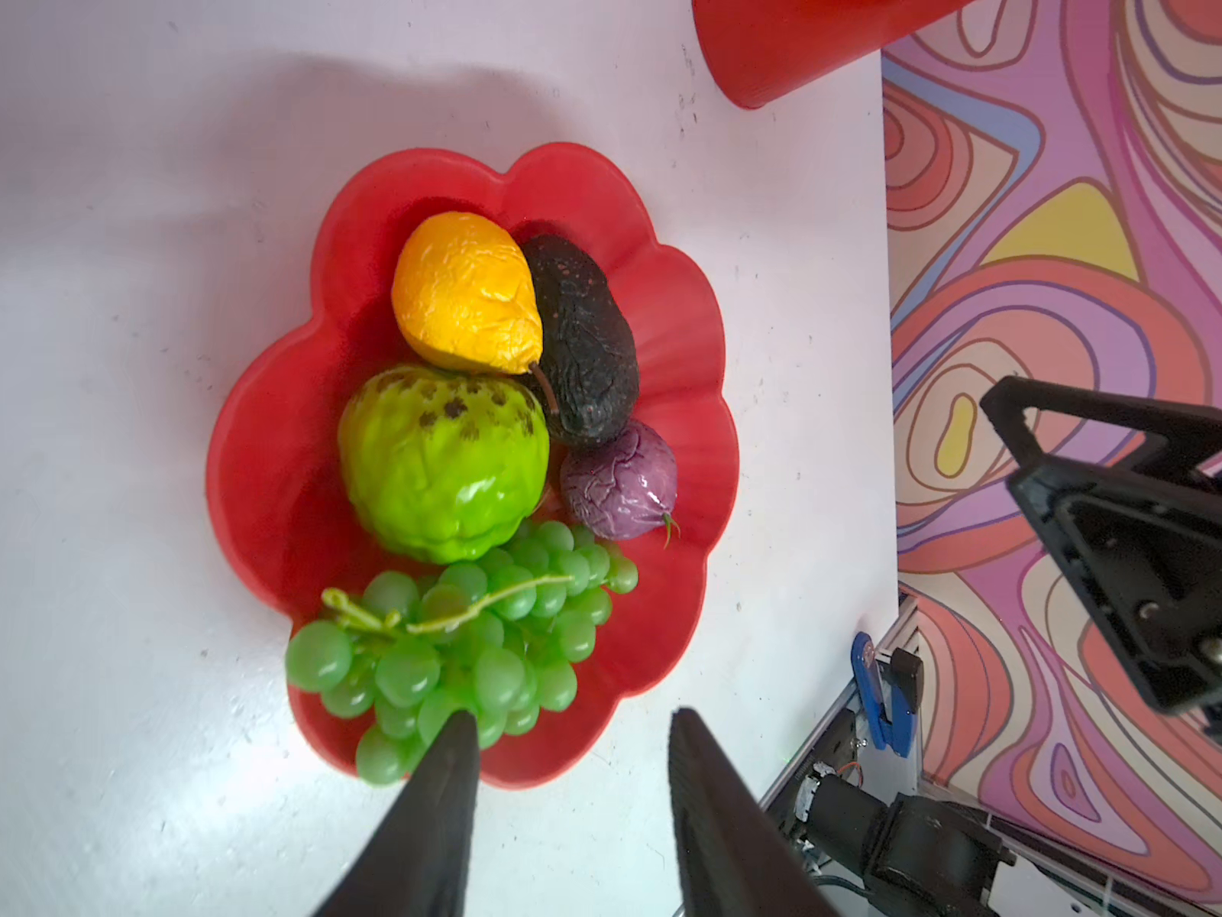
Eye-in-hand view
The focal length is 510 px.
If you cut the photo in half but wanted to keep the part of the fruit bowl near (296, 542), which half would you keep, right or left?
Answer: left
A card covers exactly one half of the image, left or right. Which half must it be if the part of the fruit bowl near (296, 542) is showing?
Answer: right
